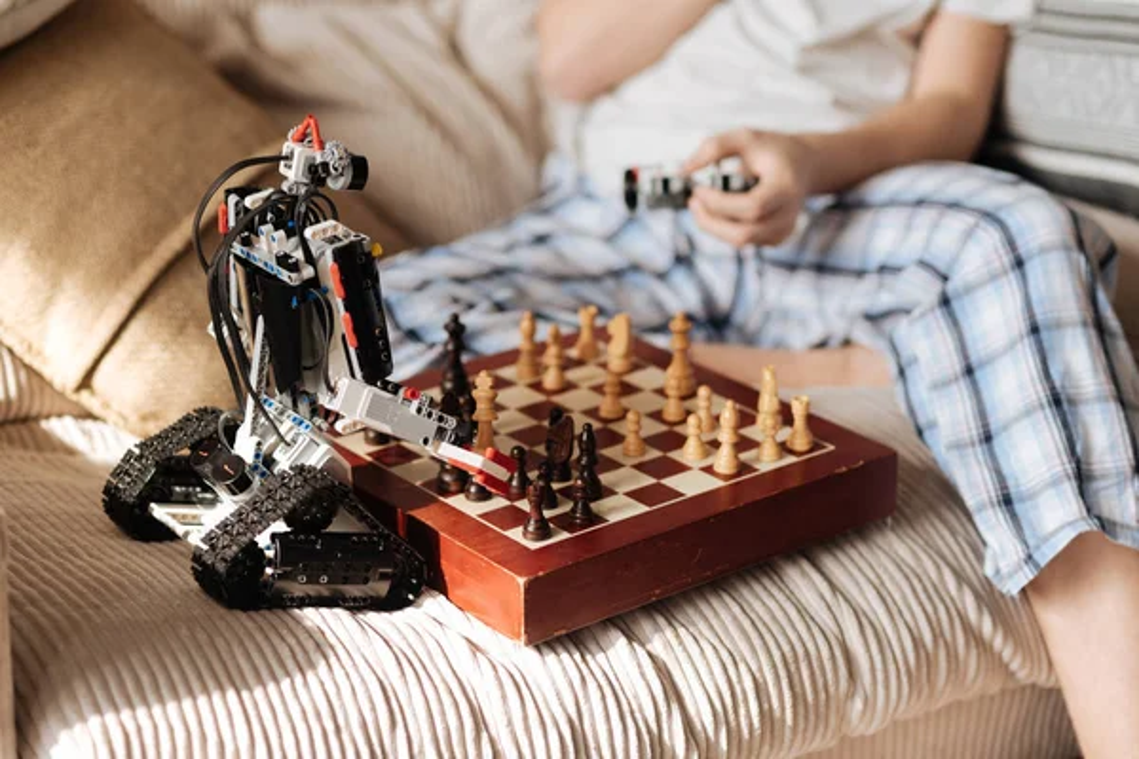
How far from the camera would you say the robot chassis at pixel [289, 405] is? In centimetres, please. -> 161.5
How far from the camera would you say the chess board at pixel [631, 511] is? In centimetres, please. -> 165.5
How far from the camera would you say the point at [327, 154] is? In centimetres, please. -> 154.1
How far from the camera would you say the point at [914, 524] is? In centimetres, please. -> 182.1
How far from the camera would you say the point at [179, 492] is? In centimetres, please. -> 166.7
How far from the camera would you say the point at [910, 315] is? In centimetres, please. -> 192.6
